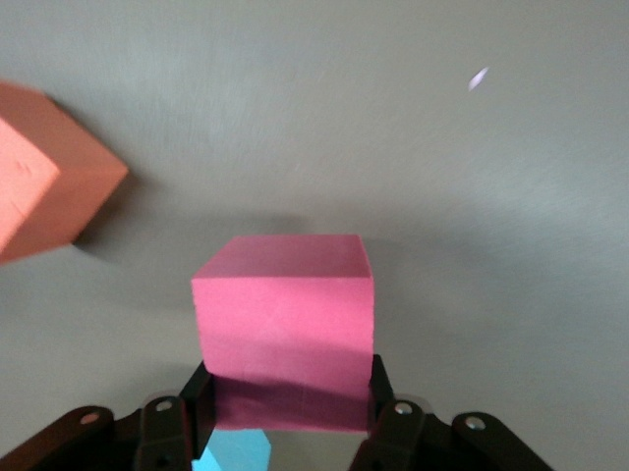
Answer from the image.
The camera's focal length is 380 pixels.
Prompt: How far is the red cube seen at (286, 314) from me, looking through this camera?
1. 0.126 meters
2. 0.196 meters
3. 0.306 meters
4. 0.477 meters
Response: 1

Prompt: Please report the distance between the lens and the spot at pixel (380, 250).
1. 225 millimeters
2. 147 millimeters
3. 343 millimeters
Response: 1

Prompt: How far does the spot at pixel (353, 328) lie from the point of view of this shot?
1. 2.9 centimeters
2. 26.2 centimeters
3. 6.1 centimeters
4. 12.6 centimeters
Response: 4

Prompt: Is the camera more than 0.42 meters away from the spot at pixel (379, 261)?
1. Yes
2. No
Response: 2

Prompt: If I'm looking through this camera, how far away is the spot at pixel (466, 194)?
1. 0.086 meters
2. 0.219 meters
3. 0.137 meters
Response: 2

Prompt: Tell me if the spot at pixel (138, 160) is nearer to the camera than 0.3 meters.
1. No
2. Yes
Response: 2

